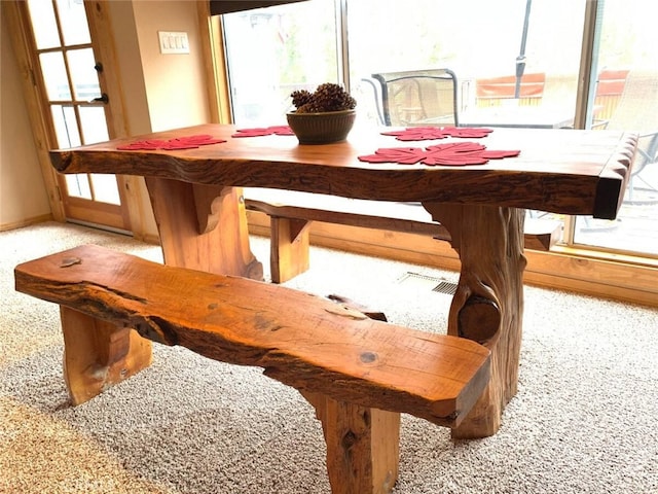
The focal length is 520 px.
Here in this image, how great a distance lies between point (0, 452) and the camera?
1.49 meters

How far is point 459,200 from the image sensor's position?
1107 millimetres

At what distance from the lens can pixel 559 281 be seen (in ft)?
7.93

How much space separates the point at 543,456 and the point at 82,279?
4.46ft

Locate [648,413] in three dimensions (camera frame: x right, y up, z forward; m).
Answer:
(0.95, -0.49, 1.54)

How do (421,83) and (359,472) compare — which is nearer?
(359,472)

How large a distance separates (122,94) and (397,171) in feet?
8.37

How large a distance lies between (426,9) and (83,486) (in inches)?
96.8

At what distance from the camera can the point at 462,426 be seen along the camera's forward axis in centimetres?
146

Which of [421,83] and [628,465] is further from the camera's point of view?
[421,83]

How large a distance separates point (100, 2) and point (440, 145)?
8.56ft

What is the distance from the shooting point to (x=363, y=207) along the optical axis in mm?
2264

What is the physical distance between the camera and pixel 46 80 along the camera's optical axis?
3625 mm

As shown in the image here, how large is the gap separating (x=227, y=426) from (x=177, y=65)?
2.35 metres

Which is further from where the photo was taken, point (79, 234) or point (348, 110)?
point (79, 234)

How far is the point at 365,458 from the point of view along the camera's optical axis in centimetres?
113

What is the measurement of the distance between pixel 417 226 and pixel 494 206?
84cm

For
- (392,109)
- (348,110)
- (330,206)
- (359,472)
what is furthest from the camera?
(392,109)

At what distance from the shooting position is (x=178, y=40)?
3.11 metres

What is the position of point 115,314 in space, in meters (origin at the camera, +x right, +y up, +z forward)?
(-0.56, -0.18, 1.37)

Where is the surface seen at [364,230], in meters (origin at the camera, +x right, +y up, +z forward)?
(0.20, 0.10, 2.95)

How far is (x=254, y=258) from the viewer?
8.33ft

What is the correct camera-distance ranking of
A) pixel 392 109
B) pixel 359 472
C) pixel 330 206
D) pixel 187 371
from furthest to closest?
pixel 392 109, pixel 330 206, pixel 187 371, pixel 359 472
